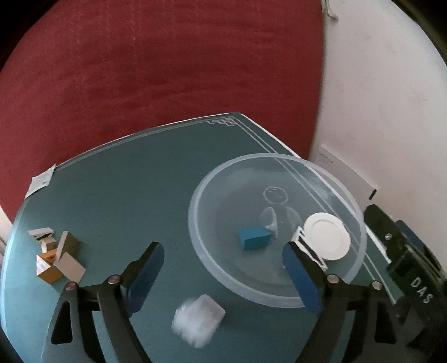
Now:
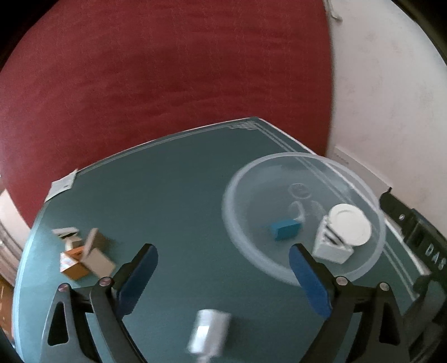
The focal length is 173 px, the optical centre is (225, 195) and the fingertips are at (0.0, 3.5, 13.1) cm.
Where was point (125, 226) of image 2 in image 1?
[96, 228]
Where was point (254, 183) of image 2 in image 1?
[226, 186]
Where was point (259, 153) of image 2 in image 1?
[236, 153]
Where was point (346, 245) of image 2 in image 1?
[319, 261]
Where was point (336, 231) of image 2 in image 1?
[308, 245]
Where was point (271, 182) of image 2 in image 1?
[245, 185]
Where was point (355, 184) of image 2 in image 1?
[338, 191]
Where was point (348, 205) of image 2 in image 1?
[327, 214]
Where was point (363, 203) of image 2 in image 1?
[345, 210]
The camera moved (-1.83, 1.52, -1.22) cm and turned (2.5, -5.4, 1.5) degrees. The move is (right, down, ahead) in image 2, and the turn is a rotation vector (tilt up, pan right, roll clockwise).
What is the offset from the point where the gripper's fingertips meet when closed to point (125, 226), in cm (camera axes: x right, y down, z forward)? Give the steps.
In image 1: (96, 228)
Lens distortion: too large to triangulate
Estimated depth ≈ 23.3 cm
Right of the camera ≈ -15.5 cm
Down from the camera ≈ 4.8 cm
From the fingertips = (right, down, depth) - fingertips = (-15.5, 4.8, 23.3) - (0.0, 3.5, 13.1) = (-15.5, 1.3, 10.2) cm
Between the fingers? no
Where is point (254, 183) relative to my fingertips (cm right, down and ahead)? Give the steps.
In image 1: (226, 186)
Lens distortion: small
Without the rotation = (226, 186) rotated by (-2.5, 5.4, -1.5) degrees = (242, 193)
Parallax in x = 242 - 254 = -12 px
Pixels from centre = 242 - 225 = 17 px
Depth = (focal length * move right - pixels from centre * move ahead) / parallax = (173 * (-1.83) - 17 * (-1.22)) / (-12) = (-316.59 - (-20.74)) / (-12) = -295.85 / (-12) = 24.7 cm
Right of the camera = (x - centre x) * depth / focal length = (254 - 225) * 24.7 / 173 = 4.1 cm
Down from the camera = (y - centre y) * depth / focal length = (183 - 195) * 24.7 / 173 = -1.7 cm
From the fingertips = (right, down, depth) - fingertips = (4.1, -1.7, 24.7) - (0.0, 3.5, 13.1) = (4.1, -5.2, 11.6) cm
Between the fingers? no
